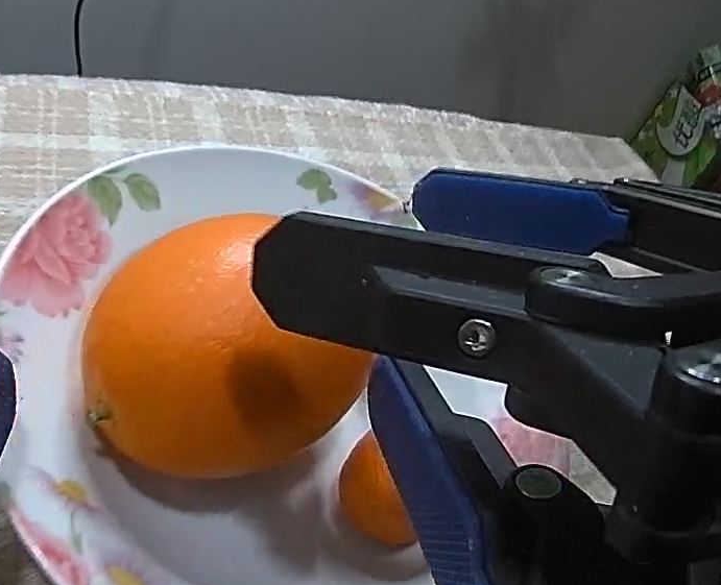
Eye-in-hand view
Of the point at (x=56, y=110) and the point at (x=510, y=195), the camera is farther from the point at (x=56, y=110).
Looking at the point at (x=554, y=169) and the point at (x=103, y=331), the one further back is the point at (x=554, y=169).
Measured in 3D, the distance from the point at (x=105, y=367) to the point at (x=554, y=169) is 0.335 meters.
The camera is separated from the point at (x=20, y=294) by 0.147 meters.
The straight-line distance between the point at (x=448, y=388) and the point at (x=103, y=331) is 0.122 meters.
